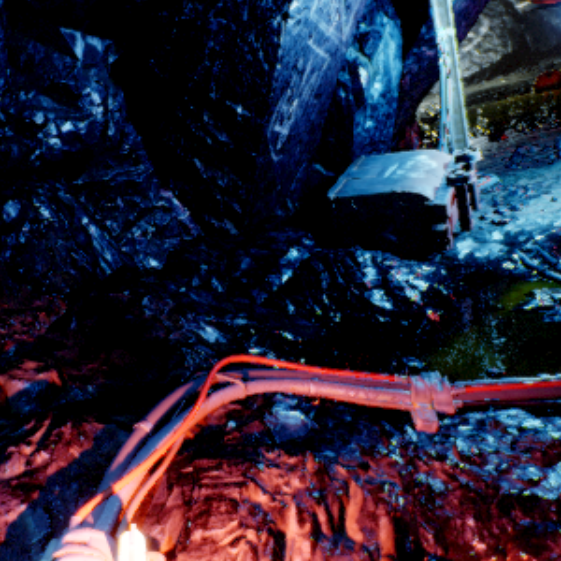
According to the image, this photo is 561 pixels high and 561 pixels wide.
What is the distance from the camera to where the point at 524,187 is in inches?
274

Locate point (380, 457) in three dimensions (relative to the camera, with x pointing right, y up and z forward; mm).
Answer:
(438, -773, 2812)

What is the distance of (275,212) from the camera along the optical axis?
262 inches

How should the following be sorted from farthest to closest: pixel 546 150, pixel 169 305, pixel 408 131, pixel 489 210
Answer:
pixel 408 131, pixel 546 150, pixel 489 210, pixel 169 305

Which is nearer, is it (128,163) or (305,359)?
(305,359)

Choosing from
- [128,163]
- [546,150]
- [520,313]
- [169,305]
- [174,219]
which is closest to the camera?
[169,305]

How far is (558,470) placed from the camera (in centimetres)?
275

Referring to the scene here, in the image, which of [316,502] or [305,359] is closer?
[316,502]

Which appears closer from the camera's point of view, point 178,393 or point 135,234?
point 178,393

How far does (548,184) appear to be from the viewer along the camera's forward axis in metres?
6.83

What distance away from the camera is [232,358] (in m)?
3.22

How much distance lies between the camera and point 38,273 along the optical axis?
351 cm

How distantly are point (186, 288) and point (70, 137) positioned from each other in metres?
1.35

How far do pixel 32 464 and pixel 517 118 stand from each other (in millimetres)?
12876

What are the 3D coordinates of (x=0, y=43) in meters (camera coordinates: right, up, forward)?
(-1.70, 1.44, 3.40)

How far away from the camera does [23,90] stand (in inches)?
143

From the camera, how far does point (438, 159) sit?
259 inches

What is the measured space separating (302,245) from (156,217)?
4.76ft

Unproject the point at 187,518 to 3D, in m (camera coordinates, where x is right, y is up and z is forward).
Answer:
(-0.35, -0.87, 2.30)

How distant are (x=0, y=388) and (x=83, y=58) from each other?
2.37 metres

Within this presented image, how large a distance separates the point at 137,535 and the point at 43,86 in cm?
298

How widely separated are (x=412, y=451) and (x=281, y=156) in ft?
12.8

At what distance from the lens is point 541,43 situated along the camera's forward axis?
21208mm
